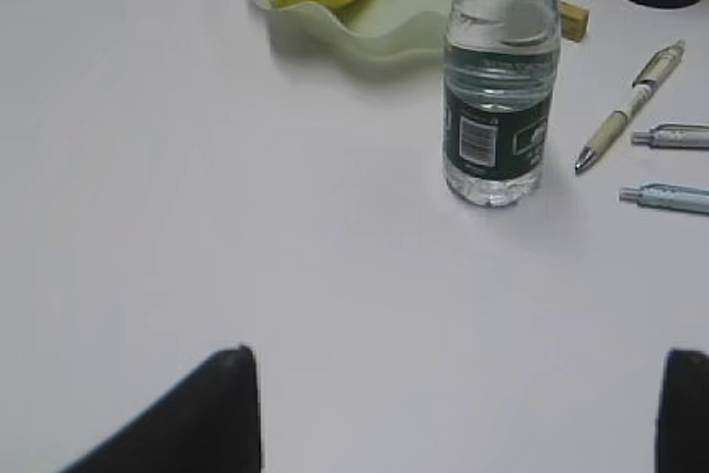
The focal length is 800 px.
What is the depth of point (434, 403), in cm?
38.2
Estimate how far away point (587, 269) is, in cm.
43.4
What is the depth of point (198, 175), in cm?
48.0
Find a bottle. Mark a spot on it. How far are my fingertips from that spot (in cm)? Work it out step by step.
Where the fingertips would meet: at (454, 401), depth ≈ 12.0 cm
Bottle: at (502, 74), depth ≈ 38.9 cm
Forward = object depth − fingertip depth = 38.9 − 12.0 = 26.9 cm
Right of the fingertips ≈ 2.9 cm
Down from the fingertips ≈ -8.8 cm
Total distance = √(forward² + right² + down²) = √(26.9² + 2.9² + (-8.8)²) = 28.5 cm
